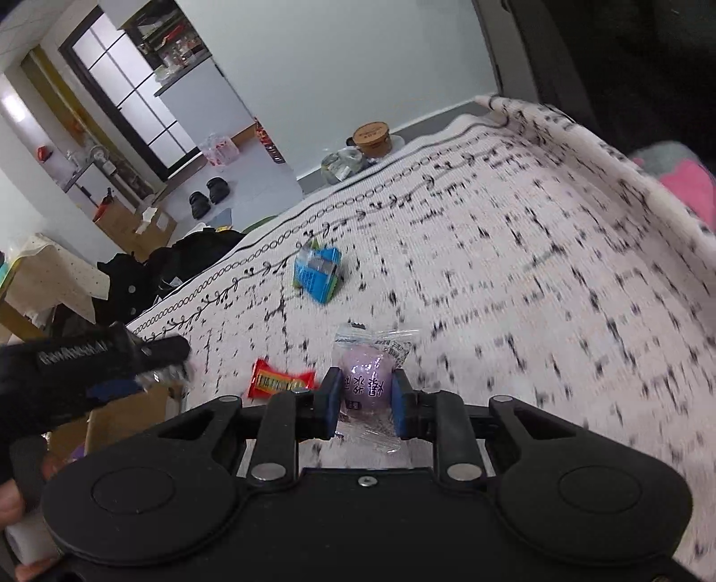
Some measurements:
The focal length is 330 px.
What's the range from the camera to the spot at pixel [297, 365]?
Answer:
243 millimeters
Estimate depth: the spot at pixel [523, 97].
Answer:
956 millimeters
I'm wondering how far the spot at pixel [314, 357] is from the spot at pixel [523, 97].
Answer:
1202 millimeters
is the spot at pixel [314, 357] nearer to camera compared to the spot at pixel [235, 318]
Write 1 for yes and 0 for no.
Answer:
1
Work out whether the spot at pixel [536, 119] or the spot at pixel [424, 472] is the more distant one.
Answer:
the spot at pixel [536, 119]
What distance separates the spot at pixel [182, 421] from the camera?
Answer:
73 millimeters
How long would a straight line from the spot at pixel [424, 472] to the spot at pixel [235, 318] be?
Answer:
292 millimeters
how far between the spot at pixel [536, 119] and the spot at pixel [297, 365]
Answer:
277 millimeters
